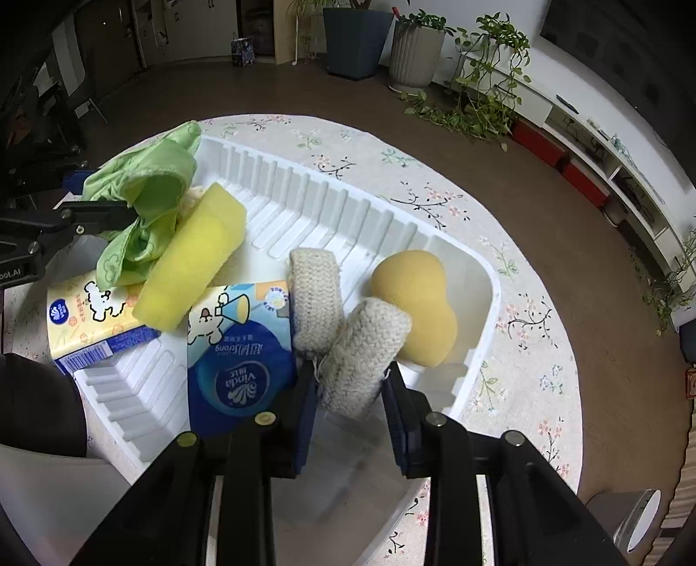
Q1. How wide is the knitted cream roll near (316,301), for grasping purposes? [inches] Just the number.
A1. 1.0

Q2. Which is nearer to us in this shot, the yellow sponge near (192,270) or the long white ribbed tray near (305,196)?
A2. yellow sponge

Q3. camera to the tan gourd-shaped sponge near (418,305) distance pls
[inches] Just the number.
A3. 4.7

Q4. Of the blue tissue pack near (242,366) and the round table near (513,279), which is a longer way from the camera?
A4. round table

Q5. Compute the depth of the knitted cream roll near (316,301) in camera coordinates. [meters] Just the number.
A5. 0.123

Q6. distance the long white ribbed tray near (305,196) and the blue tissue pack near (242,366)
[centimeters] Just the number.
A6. 11.5

